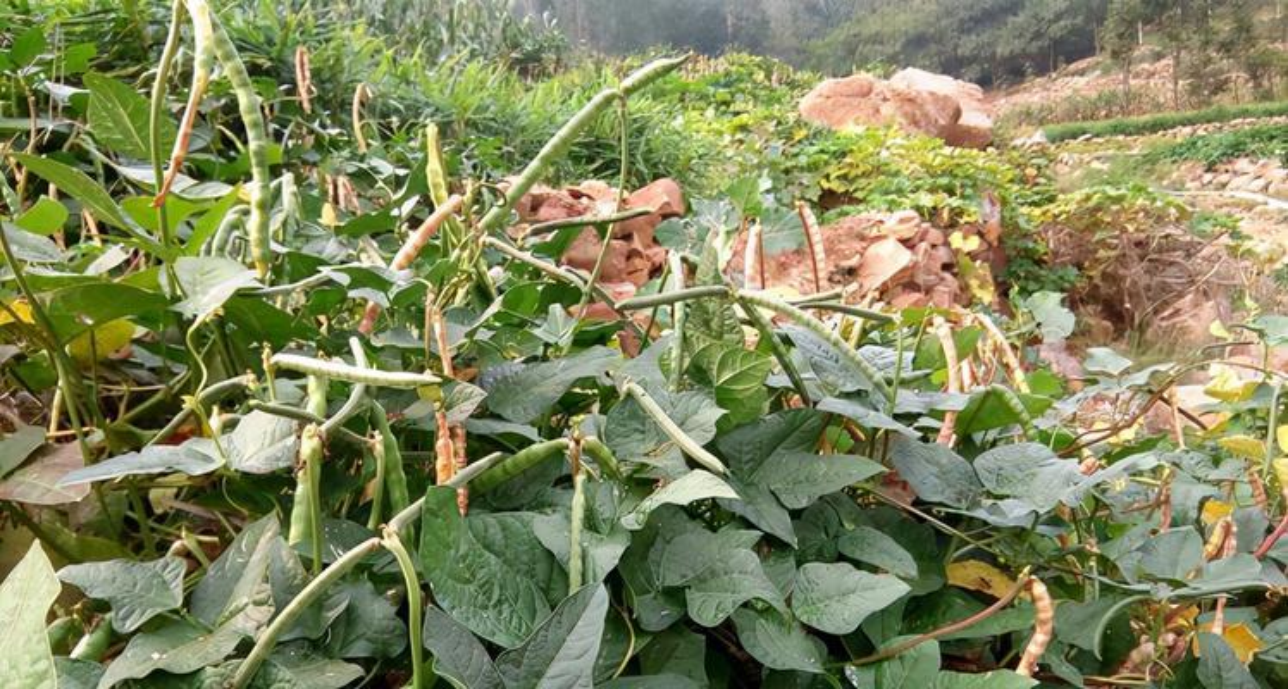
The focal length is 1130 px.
Query: Could you estimate how far the green bean pod located at column 352, row 372 is from the camera in mm? Digits only.
Result: 739
Query: length the green leaf located at column 152, row 462 please
Answer in mm. Digits only.
Result: 105
Query: How wide does the green bean pod located at column 352, row 372 measure in mm? Digits only.
Result: 10
Query: How distant is the green leaf located at column 152, row 462 from the green bean pod located at column 352, row 372 in mm? Digits only.
Result: 147
